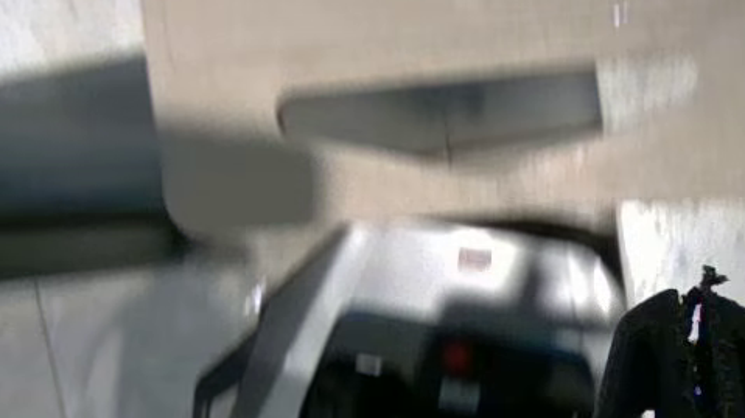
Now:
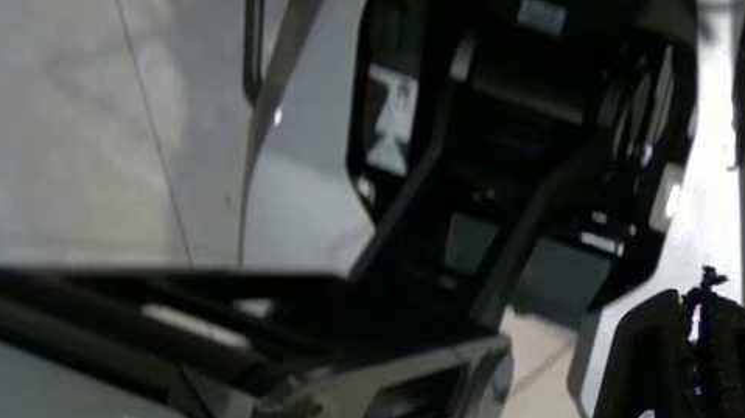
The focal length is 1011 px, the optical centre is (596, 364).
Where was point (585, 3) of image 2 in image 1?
[496, 381]
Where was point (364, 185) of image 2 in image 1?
out of view
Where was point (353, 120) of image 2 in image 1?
out of view
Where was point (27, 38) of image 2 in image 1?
out of view
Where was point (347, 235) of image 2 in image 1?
out of view
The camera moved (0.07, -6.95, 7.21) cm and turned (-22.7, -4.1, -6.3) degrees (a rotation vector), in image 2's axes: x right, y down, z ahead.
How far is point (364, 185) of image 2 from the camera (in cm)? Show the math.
Match in image 1: out of view, so can't triangulate
Depth by eye ≈ 103.5 cm
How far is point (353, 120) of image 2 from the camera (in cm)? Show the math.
Match in image 1: out of view, so can't triangulate
Depth by eye ≈ 100.3 cm
